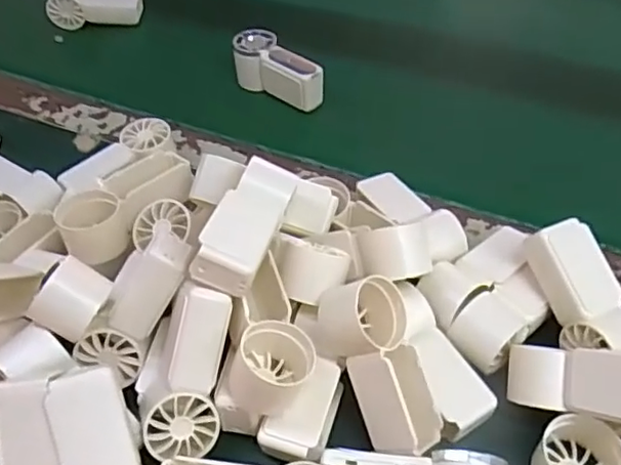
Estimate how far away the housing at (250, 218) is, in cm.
34.9
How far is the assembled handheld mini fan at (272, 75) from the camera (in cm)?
58.3
